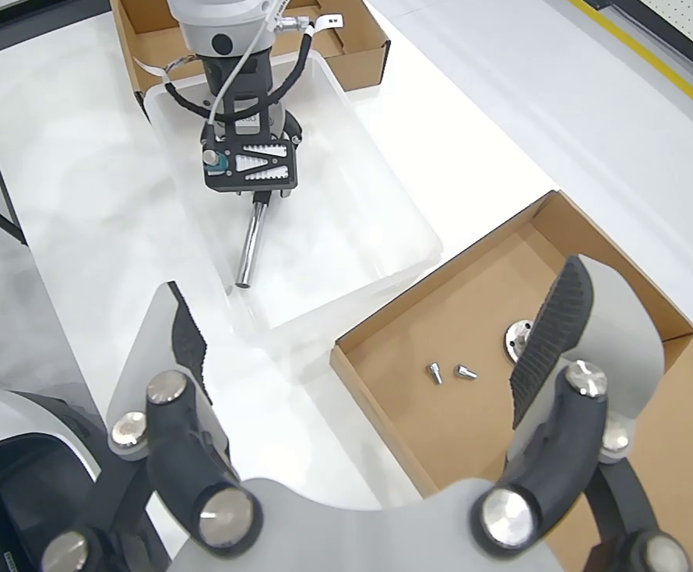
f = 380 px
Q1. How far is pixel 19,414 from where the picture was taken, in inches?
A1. Approximately 26 inches.

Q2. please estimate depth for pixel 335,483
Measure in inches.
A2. Pixel 335,483 sits about 14 inches away.

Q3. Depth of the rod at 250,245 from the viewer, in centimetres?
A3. Approximately 42 centimetres.

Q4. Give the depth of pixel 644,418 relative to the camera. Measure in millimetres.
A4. 309 millimetres, roughly.

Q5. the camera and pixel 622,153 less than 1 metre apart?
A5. No.

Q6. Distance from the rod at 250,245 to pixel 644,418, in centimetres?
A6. approx 41 centimetres

